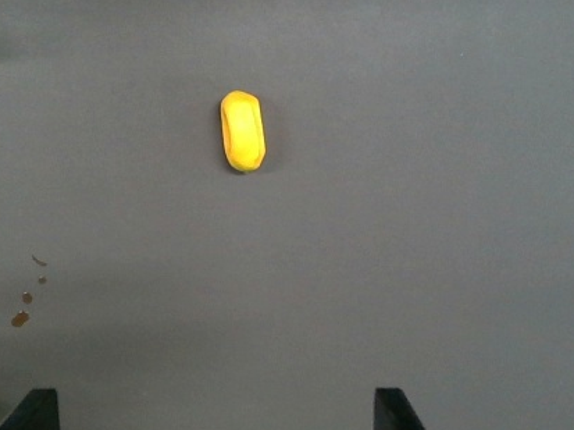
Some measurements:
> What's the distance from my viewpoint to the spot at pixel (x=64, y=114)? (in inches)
21.7 in.
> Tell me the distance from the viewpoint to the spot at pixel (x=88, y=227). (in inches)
22.7 in.
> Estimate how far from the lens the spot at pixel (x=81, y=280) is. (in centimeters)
58.8 cm.
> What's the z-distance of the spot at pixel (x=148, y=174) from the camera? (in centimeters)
57.6 cm.
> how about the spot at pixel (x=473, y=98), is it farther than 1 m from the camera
No.
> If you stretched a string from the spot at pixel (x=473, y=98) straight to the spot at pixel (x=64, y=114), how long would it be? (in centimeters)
44.7 cm.
